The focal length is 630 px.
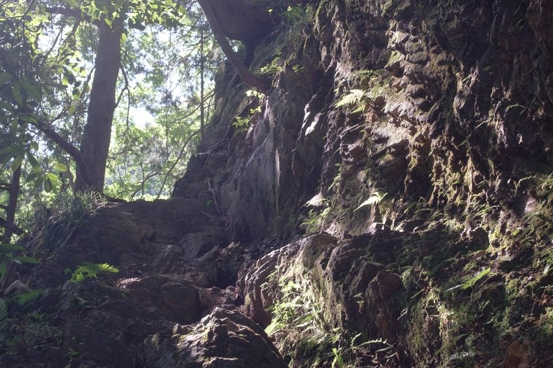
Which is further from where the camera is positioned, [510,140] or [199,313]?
[199,313]

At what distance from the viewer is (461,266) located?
4888 mm

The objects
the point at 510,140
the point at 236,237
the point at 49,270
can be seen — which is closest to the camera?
the point at 510,140

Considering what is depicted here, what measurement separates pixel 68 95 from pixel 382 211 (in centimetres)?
1114

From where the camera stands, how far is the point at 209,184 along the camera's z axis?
11.4 metres

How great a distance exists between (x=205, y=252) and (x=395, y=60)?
13.0 feet

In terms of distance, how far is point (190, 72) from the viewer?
1691 cm

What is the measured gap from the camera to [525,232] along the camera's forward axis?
453cm

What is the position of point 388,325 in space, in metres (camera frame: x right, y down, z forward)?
(0.94, 1.18, 5.17)

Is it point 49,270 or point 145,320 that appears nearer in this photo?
point 145,320

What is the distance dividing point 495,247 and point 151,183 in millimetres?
15851

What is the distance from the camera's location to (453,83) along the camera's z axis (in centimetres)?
588

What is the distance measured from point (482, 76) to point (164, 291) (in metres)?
3.55

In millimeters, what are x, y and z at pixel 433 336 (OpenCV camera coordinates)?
(1184, 1156, 4653)

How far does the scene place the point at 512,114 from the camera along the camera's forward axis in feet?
16.3

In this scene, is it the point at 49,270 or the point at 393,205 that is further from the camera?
the point at 49,270

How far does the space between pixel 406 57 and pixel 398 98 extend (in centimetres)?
48

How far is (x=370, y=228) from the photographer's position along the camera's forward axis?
6149 millimetres

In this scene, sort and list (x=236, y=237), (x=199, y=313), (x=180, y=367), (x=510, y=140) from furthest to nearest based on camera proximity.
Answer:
(x=236, y=237) > (x=199, y=313) > (x=510, y=140) > (x=180, y=367)

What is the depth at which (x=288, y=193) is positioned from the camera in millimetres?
8733

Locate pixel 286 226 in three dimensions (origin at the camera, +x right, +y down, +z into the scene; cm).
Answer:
(14, 57, 848)

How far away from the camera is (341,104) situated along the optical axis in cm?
757

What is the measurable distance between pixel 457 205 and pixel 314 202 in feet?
9.08
